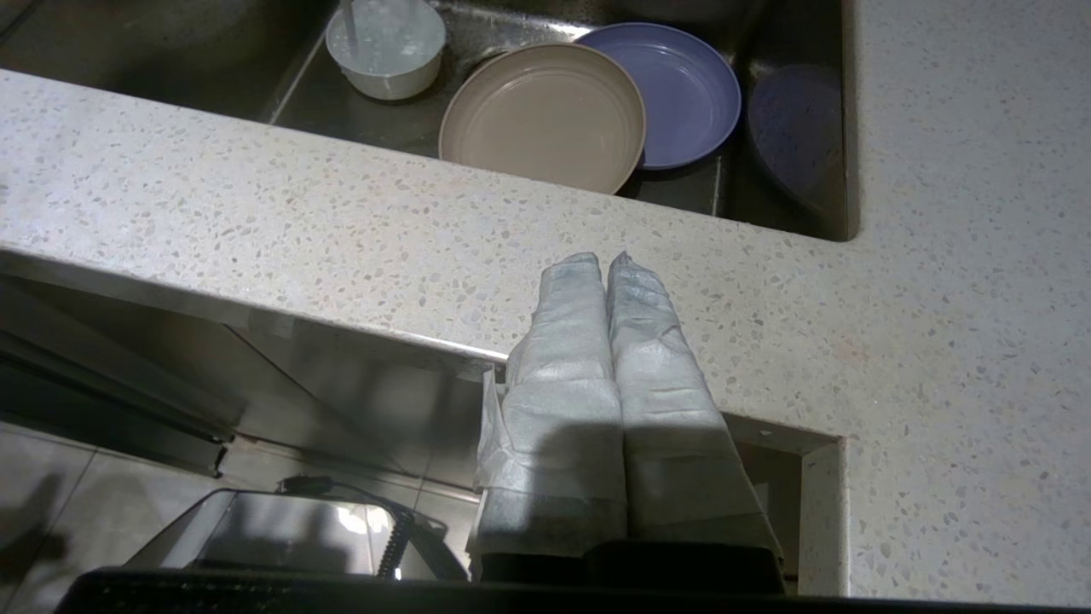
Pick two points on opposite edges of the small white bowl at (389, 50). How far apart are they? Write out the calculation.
Actual size ≈ 11.1 cm
Opposite edges: (327, 50), (441, 50)
Size in the image = 441 − 327 = 114 px
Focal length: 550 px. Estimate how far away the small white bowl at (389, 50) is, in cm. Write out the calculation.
Depth = focal length × actual size / size in the image = 550 × 11.1 / 114 = 53.6 cm
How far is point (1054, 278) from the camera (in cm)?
26.1
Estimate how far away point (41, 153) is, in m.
0.268
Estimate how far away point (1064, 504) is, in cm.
21.8
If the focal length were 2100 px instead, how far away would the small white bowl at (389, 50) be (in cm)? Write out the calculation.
Depth = focal length × actual size / size in the image = 2100 × 11.1 / 114 = 204.5 cm
